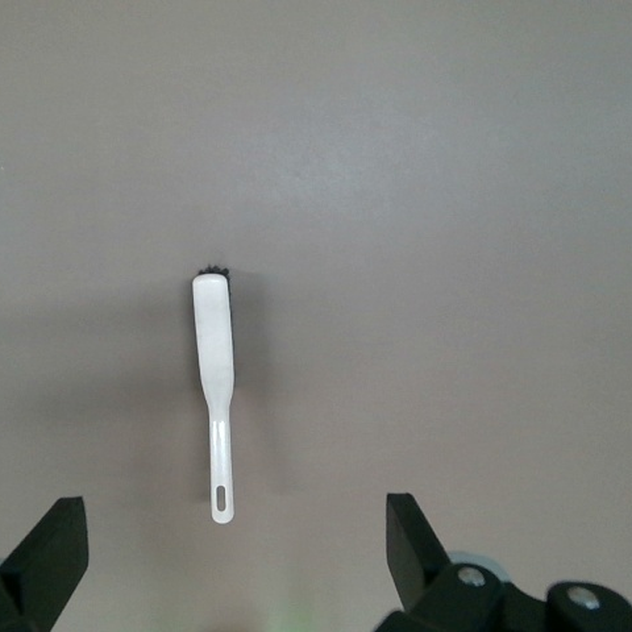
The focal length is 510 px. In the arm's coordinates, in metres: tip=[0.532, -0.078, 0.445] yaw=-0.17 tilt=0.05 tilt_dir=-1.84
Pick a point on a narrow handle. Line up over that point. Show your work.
Narrow handle: pixel (221, 447)
Where the gripper would land: (259, 307)
Offset right in the picture ≈ -0.046 m
Offset up in the picture ≈ -0.161 m
Picture right, in the arm's axes = (cos(yaw), sin(yaw)) = (cos(-0.17), sin(-0.17)) = (0.986, -0.169)
Picture up, in the arm's axes = (-sin(yaw), cos(yaw)) = (0.169, 0.986)
Move = offset right × picture right + offset up × picture up = -0.046 × (0.986, -0.169) + (-0.161) × (0.169, 0.986) = (-0.073, -0.151) m
Goal = tip + move = (0.532, -0.078) + (-0.073, -0.151) = (0.459, -0.229) m
Distance to move = √((-0.073)² + (-0.151)²) = 0.168 m
Lined up to begin with (within 0.02 m)? 0.168 ≥ 0.02, so no
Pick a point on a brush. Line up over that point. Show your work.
Brush: pixel (210, 286)
Where the gripper would land: (259, 307)
Offset right in the picture ≈ -0.052 m
Offset up in the picture ≈ 0.031 m
Picture right, in the arm's axes = (cos(yaw), sin(yaw)) = (cos(-0.17), sin(-0.17)) = (0.986, -0.169)
Picture up, in the arm's axes = (-sin(yaw), cos(yaw)) = (0.169, 0.986)
Move = offset right × picture right + offset up × picture up = -0.052 × (0.986, -0.169) + 0.031 × (0.169, 0.986) = (-0.046, 0.039) m
Goal = tip + move = (0.532, -0.078) + (-0.046, 0.039) = (0.486, -0.039) m
Distance to move = √((-0.046)² + 0.039²) = 0.060 m
Lined up to begin with (within 0.02 m)? 0.060 ≥ 0.02, so no
